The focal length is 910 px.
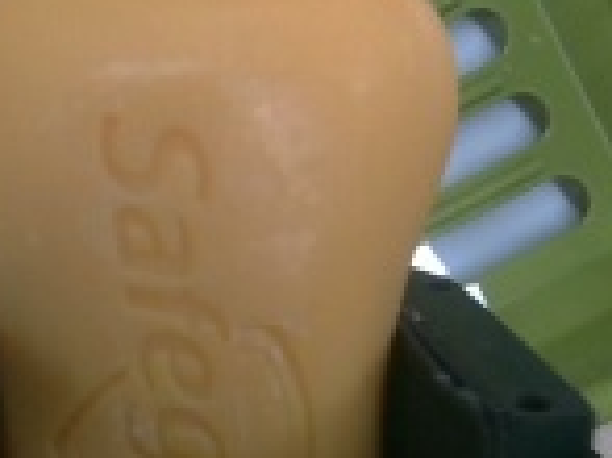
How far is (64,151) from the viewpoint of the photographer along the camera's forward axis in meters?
0.068

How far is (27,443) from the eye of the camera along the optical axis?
0.251 feet

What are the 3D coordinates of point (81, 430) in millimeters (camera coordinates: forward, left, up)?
(74, 19, -17)

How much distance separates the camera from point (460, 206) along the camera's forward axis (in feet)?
0.597

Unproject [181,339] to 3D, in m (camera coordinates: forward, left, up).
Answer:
(0.072, 0.010, -0.009)

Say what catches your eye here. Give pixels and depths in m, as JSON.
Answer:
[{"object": "orange soap bar", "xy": [197, 318], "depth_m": 0.072}]

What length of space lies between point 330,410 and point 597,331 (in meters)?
0.107

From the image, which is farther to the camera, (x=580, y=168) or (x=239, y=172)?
(x=580, y=168)

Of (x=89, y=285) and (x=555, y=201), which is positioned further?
(x=555, y=201)

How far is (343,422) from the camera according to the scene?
80 millimetres

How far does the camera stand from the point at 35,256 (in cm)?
7.1

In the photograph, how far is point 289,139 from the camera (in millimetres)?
70

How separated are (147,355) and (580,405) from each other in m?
0.034

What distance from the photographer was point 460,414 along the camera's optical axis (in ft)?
0.251

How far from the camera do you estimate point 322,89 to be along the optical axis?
0.232 feet

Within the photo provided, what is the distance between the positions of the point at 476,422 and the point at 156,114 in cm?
3.5
